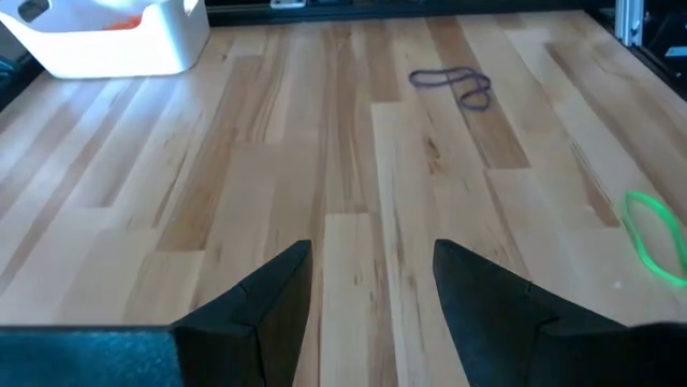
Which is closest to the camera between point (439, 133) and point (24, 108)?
point (439, 133)
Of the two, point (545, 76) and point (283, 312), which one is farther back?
point (545, 76)
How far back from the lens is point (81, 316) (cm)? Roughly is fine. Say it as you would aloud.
twenty-three centimetres
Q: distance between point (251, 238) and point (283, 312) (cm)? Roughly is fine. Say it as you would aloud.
twenty centimetres
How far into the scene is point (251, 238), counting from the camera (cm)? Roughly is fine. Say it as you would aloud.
twenty-six centimetres
